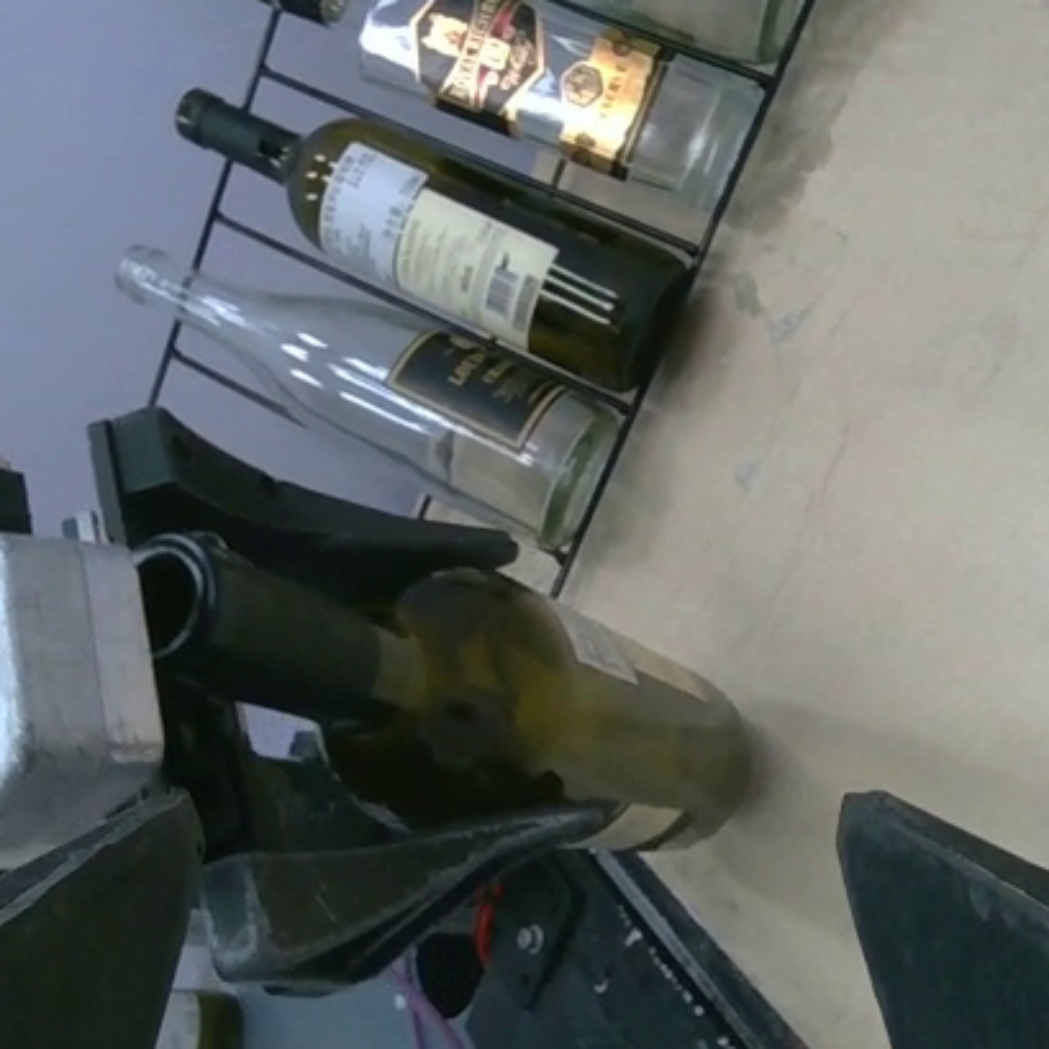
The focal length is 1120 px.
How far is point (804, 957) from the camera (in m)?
0.423
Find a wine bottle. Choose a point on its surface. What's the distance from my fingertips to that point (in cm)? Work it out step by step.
Where the fingertips would meet: at (517, 804), depth ≈ 14.6 cm
Wine bottle: at (465, 239), depth ≈ 54.0 cm
Ahead = object depth − fingertip depth = 54.0 − 14.6 = 39.4 cm
Right of the fingertips ≈ -3.1 cm
Down from the fingertips ≈ -17.6 cm
Distance = √(ahead² + right² + down²) = √(39.4² + (-3.1)² + (-17.6)²) = 43.3 cm
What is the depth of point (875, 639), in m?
0.425
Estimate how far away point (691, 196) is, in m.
0.535
